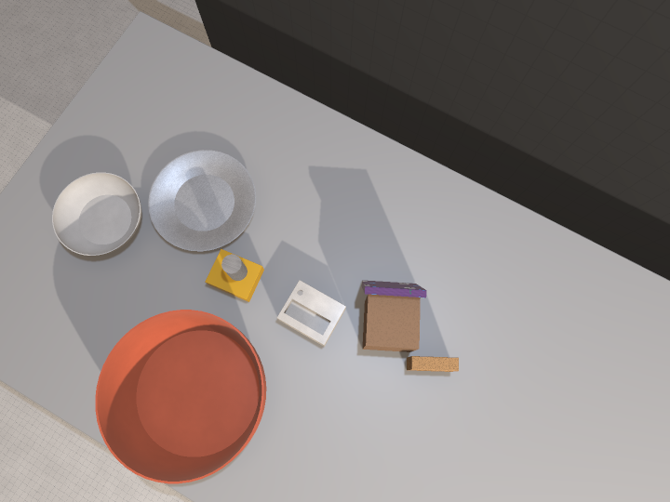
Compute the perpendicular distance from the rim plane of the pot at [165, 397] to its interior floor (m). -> About 0.103 m.
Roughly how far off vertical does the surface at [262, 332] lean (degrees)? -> About 90°.
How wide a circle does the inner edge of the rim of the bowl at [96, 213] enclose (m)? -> About 0.144 m.
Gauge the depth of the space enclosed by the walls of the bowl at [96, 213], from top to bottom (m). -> About 0.035 m.
